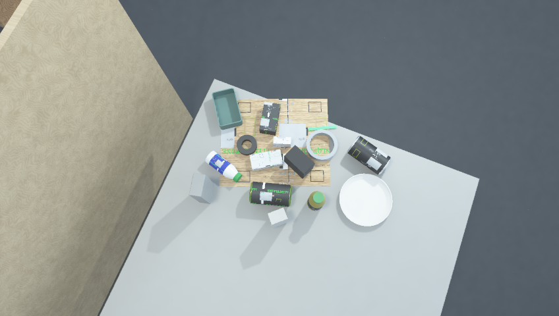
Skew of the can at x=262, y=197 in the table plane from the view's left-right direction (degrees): 5 deg
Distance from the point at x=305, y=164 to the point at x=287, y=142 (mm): 99mm
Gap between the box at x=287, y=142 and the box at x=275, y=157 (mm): 13mm
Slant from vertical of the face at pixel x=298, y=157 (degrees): 90 deg
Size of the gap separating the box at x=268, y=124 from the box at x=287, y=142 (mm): 14mm
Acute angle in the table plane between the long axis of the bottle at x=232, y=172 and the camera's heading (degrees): 52 deg
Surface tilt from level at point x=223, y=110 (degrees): 0 deg
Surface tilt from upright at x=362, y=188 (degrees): 90 deg
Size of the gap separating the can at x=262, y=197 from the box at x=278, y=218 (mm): 14mm
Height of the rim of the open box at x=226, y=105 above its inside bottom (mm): 34mm
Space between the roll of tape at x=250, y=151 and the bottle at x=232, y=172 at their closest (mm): 47mm
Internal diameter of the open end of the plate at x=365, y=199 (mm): 156mm
